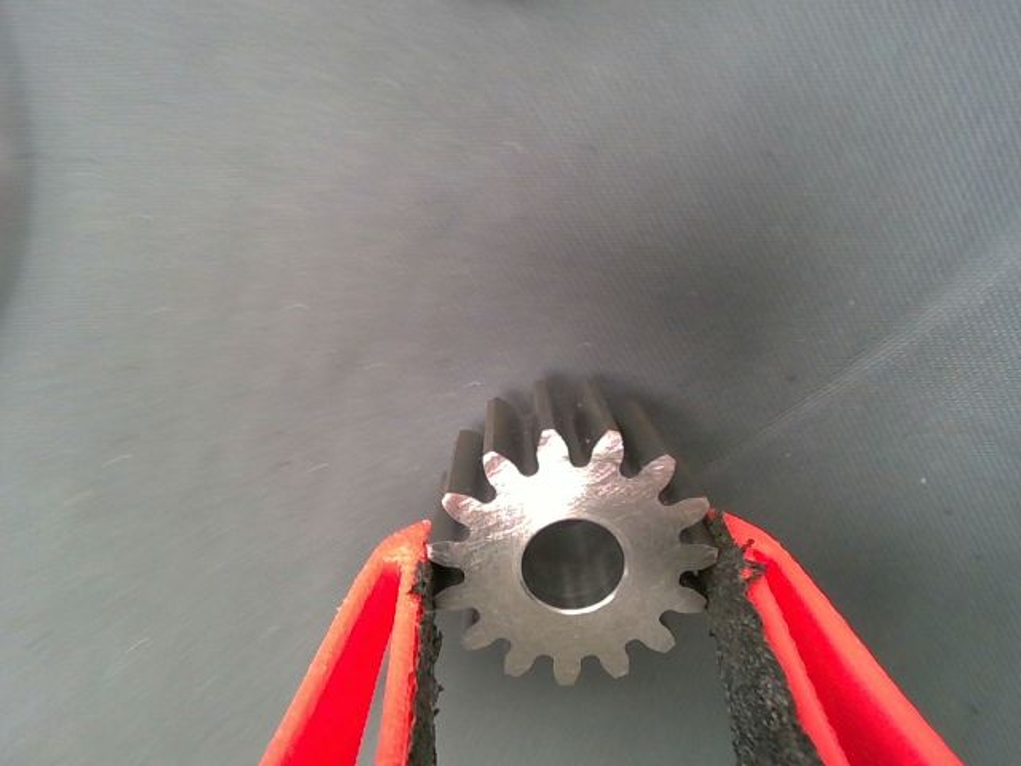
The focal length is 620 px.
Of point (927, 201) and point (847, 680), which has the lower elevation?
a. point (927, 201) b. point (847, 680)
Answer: a.
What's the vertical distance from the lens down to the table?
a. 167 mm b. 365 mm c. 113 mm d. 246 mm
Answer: c.
